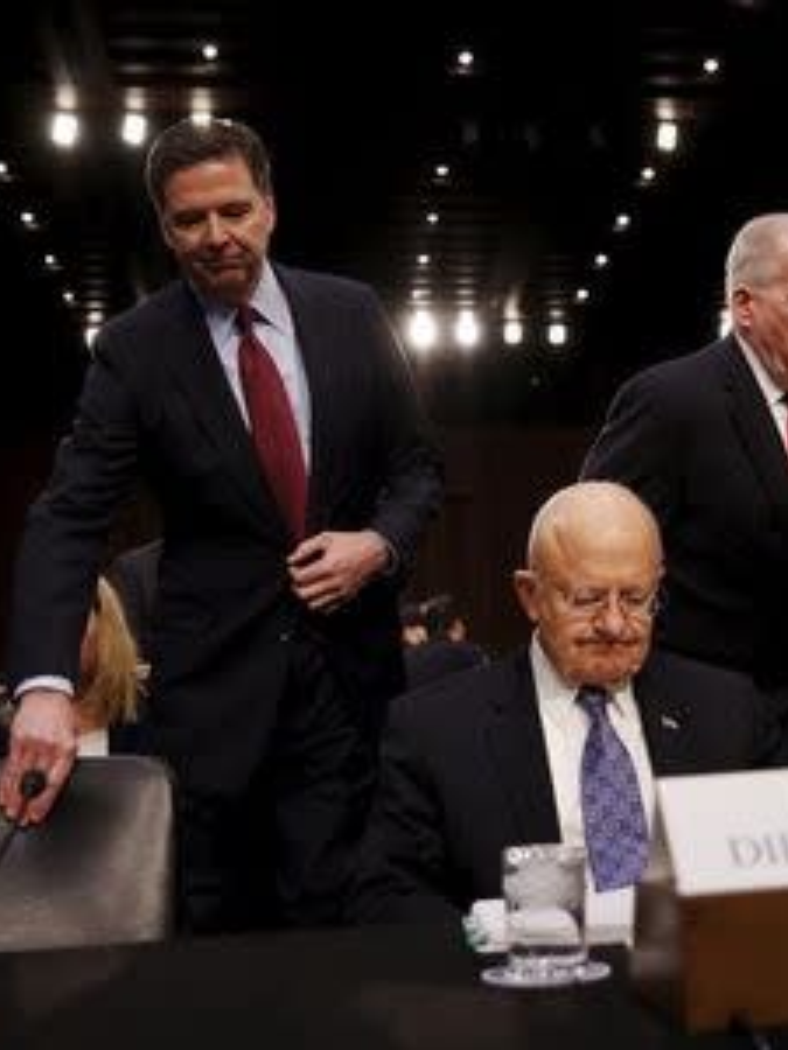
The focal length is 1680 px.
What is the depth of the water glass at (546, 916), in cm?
130.0
